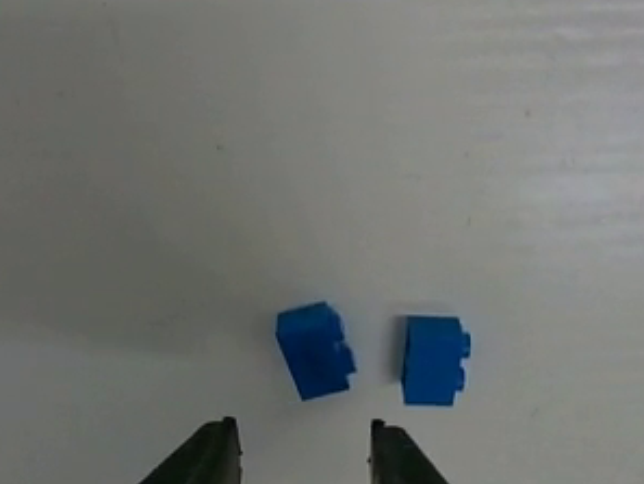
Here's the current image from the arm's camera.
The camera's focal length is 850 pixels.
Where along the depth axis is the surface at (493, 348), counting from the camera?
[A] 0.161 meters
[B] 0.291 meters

A

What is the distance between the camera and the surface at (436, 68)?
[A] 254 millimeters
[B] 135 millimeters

B

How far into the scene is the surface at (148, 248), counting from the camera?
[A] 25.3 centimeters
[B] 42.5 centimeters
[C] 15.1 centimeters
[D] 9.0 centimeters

C

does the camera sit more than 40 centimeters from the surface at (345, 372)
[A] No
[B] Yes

A

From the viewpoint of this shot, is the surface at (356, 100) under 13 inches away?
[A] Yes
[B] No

A

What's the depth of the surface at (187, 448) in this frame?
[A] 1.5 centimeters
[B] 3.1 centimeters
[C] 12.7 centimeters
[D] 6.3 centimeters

C

